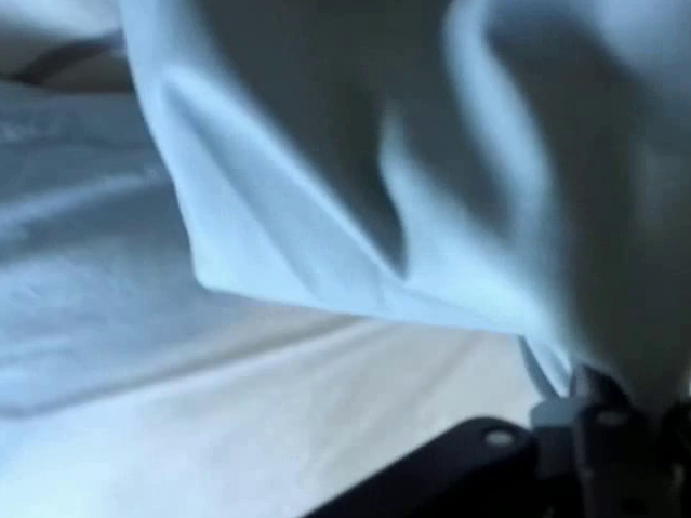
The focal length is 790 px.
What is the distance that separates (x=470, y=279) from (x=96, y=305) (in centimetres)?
21.9

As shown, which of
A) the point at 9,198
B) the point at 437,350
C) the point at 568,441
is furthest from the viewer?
the point at 437,350

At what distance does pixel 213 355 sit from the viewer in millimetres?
341

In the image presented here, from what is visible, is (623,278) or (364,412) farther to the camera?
(364,412)

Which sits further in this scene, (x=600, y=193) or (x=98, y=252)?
(x=98, y=252)

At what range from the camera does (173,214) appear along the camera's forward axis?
0.329 metres

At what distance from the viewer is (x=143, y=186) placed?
329mm

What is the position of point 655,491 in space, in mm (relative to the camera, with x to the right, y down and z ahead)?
(39, 29, 94)

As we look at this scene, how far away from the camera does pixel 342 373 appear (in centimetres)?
35.7

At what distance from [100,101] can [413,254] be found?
23.8 centimetres

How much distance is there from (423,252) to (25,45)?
256mm

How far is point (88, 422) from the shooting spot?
33.6 cm

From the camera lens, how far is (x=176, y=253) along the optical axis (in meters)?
0.330

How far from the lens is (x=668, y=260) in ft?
0.423

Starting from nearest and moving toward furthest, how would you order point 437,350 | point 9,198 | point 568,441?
point 568,441, point 9,198, point 437,350

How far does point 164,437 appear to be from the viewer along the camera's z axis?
1.136 feet

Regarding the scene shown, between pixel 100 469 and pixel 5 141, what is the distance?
137mm

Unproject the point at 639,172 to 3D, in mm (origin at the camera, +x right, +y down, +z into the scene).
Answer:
(50, -15, 131)

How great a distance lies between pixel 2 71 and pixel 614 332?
11.73 inches

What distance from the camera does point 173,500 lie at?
1.181ft

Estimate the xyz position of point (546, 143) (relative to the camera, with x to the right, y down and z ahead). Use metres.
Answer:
(0.034, -0.020, 0.133)

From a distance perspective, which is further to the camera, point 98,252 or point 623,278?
point 98,252
